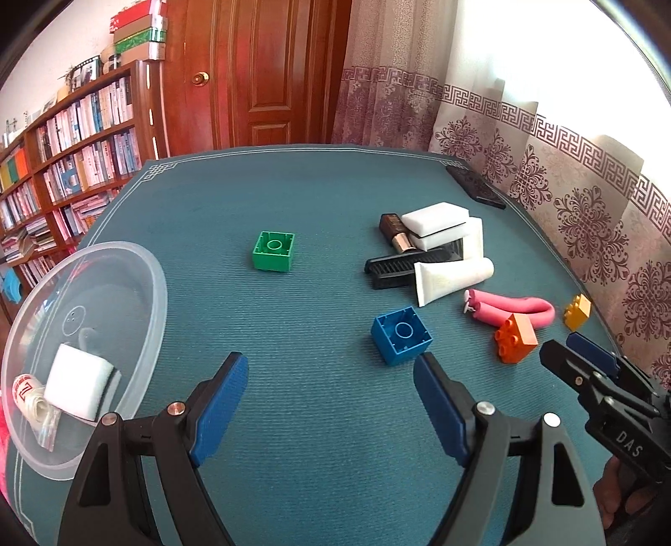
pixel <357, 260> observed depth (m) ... 0.25
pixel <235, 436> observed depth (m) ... 0.13
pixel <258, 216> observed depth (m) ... 0.28
